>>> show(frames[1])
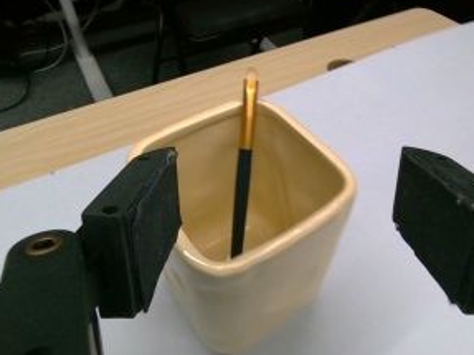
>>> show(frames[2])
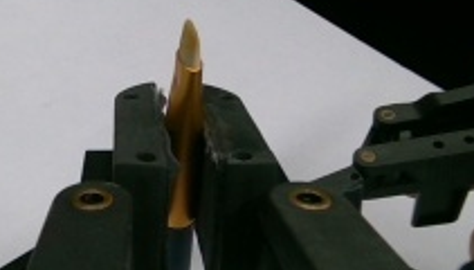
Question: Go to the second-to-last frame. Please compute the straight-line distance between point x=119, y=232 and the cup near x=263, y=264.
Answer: The actual distance between point x=119, y=232 and the cup near x=263, y=264 is close to 2.8 inches.

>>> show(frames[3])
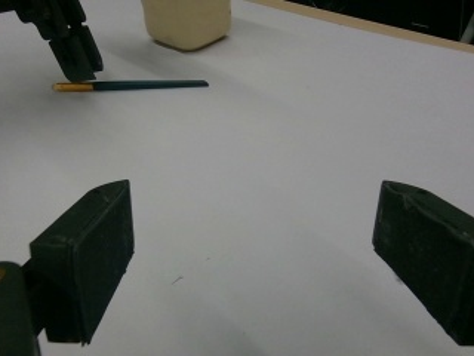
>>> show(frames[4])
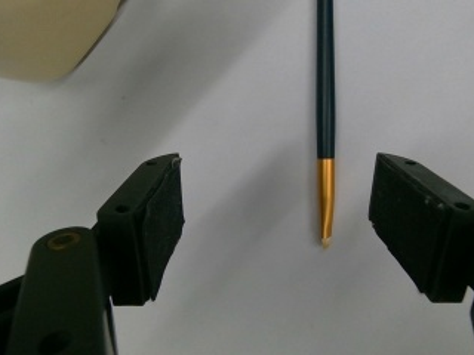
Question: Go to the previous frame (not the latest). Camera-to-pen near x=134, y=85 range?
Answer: Looking through the camera, the pen near x=134, y=85 is about 11.8 inches away.

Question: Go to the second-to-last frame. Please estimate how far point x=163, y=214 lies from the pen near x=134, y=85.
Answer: The straight-line distance between point x=163, y=214 and the pen near x=134, y=85 is 6.4 inches.

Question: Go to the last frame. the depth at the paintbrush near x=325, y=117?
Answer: The estimated depth of the paintbrush near x=325, y=117 from the camera is 5.4 inches.

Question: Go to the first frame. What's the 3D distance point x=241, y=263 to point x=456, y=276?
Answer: Point x=456, y=276 lies at a distance from point x=241, y=263 of about 2.8 inches.

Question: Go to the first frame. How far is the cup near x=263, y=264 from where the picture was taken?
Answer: The estimated depth of the cup near x=263, y=264 from the camera is 5.2 inches.

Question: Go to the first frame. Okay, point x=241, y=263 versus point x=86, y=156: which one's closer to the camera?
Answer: Comparing point x=241, y=263 and point x=86, y=156, the smaller distance from the camera belongs to point x=241, y=263.

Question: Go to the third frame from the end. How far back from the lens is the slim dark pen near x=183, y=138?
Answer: The slim dark pen near x=183, y=138 lies at roughly 3.8 inches from the camera.

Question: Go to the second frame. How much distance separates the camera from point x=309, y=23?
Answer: From the lens, point x=309, y=23 is about 20.6 inches away.

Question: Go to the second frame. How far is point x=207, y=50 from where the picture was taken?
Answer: Point x=207, y=50 sits 16.5 inches from the camera.

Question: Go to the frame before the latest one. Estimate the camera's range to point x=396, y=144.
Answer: The z-distance from the camera to point x=396, y=144 is 9.5 inches.

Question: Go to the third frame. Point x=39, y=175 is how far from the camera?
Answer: The camera sees point x=39, y=175 at a depth of 8.5 inches.

